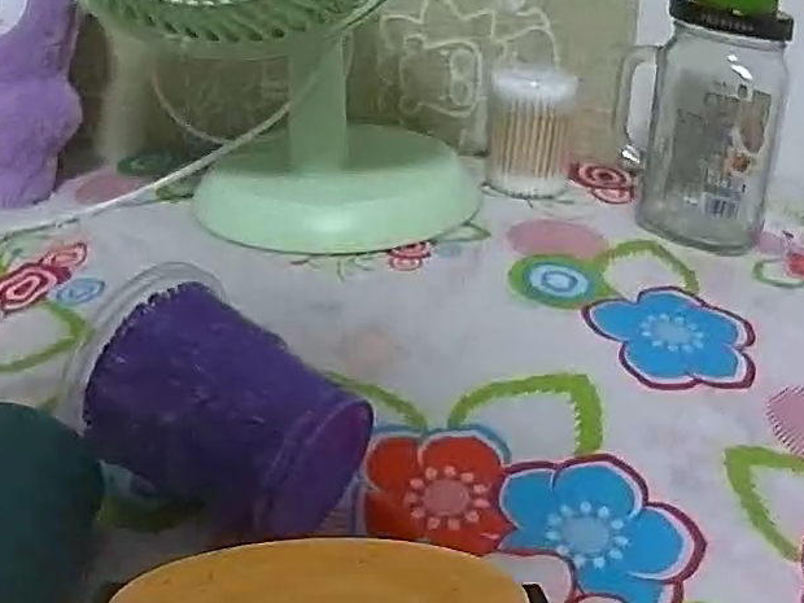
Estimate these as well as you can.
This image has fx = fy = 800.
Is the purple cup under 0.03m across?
no

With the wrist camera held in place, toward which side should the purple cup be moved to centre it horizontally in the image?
right

